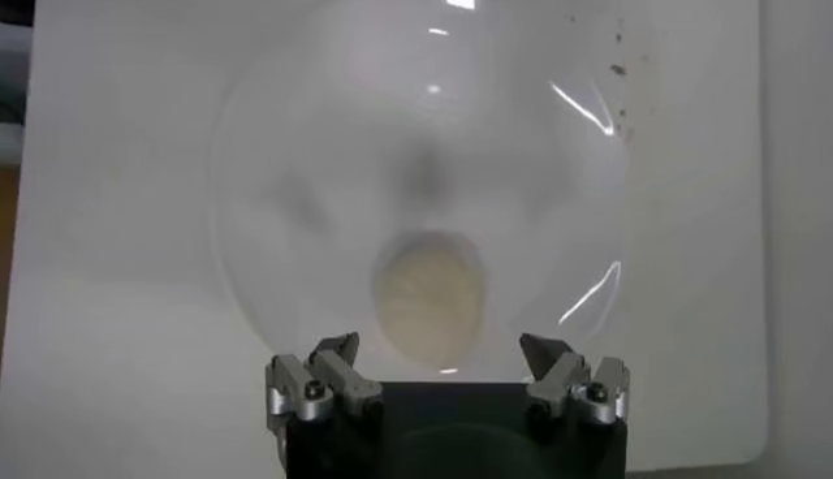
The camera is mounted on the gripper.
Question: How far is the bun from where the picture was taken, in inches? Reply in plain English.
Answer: Its depth is about 12.9 inches.

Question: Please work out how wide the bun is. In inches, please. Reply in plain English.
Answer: Close to 3.5 inches.

